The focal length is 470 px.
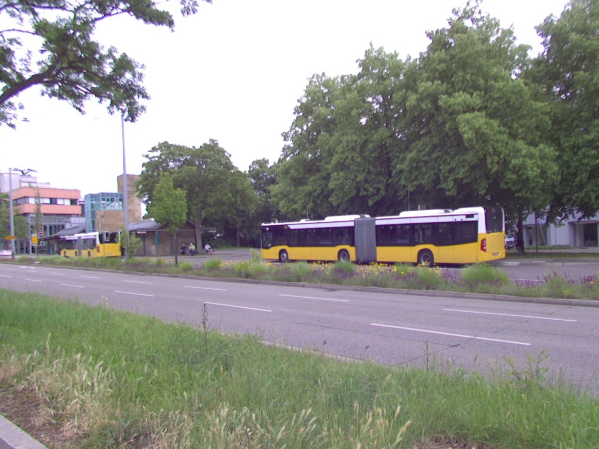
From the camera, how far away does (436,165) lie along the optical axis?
1081 inches

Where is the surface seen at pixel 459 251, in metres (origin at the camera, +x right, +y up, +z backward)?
(8.22, -1.35, -24.02)

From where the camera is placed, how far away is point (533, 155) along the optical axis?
2389 cm

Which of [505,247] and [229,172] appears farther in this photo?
[229,172]

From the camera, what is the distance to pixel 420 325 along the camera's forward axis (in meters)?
8.92

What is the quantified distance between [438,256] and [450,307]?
44.2 feet

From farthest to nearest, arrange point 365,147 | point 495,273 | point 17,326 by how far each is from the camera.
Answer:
point 365,147
point 495,273
point 17,326

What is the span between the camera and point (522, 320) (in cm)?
927

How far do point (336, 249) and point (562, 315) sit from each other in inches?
806

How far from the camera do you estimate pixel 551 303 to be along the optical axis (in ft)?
40.7

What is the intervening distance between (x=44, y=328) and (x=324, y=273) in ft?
41.6

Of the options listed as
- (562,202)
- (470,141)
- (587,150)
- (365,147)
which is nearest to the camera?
(470,141)

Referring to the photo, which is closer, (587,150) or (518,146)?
(518,146)

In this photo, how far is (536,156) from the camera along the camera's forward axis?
2366 centimetres

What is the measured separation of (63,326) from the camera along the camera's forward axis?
7.27m

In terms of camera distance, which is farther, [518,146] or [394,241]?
[394,241]

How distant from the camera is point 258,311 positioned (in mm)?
11474

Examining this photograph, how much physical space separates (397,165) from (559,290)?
1913cm

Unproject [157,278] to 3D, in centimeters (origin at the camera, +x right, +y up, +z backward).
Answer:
(-801, -300, -2703)

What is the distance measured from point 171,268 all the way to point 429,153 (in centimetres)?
1706

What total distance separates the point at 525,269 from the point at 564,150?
8860 mm

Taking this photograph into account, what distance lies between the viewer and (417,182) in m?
27.8

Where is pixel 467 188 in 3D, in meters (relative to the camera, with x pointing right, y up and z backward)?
(9.83, 2.04, -27.52)
